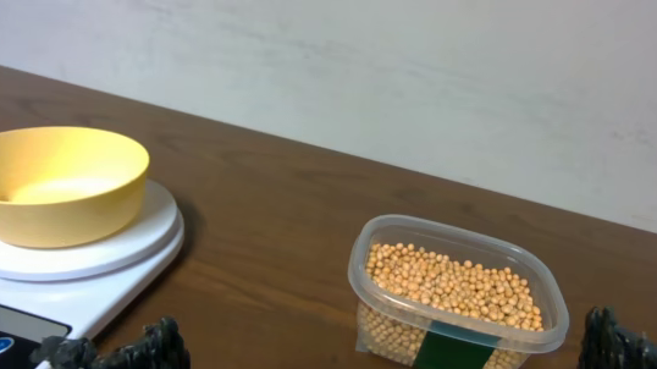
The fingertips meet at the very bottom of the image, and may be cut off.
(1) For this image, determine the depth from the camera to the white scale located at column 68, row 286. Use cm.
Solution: Around 27.2 cm.
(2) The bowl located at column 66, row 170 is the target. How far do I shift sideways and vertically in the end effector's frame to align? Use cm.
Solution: To center the bowl located at column 66, row 170 on the tool axis, the gripper moves 25.9 cm to the left and 2.8 cm down.
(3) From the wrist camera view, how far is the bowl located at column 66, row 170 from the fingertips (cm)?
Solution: roughly 35.4 cm
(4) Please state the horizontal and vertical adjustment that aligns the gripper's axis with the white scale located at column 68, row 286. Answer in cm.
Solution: It's 21.4 cm to the left and 8.5 cm down in the gripper's frame.
